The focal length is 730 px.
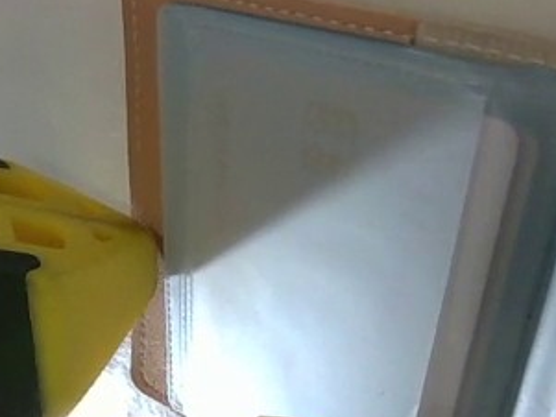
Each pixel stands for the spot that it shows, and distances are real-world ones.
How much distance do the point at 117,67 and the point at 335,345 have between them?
74mm

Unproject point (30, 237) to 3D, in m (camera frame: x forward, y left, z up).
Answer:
(0.130, 0.046, -0.005)

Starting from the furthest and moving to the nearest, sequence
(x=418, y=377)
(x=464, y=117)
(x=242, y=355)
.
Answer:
(x=242, y=355), (x=418, y=377), (x=464, y=117)

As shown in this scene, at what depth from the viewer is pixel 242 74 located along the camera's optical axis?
12.2cm

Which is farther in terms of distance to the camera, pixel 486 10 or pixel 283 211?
pixel 283 211

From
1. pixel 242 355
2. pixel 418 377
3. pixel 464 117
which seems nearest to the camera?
pixel 464 117

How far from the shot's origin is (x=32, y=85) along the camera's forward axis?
0.571 feet

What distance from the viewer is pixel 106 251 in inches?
5.21

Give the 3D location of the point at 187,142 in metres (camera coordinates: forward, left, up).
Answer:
(0.135, 0.017, 0.012)

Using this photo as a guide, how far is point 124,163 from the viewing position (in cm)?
16.3

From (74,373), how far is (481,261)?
0.234 ft

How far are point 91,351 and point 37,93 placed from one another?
0.07m

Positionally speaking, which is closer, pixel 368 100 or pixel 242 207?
pixel 368 100

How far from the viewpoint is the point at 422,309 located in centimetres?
11.5

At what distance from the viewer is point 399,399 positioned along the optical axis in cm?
12.5

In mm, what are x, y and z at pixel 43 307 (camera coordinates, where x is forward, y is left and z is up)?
(117, 39, -16)

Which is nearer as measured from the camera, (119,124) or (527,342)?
(527,342)

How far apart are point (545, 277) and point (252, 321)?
58mm

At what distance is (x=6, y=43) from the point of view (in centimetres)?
17.4

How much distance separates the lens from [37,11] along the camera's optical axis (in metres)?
0.16

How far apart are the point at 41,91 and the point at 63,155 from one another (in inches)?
0.66

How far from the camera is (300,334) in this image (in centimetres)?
13.4
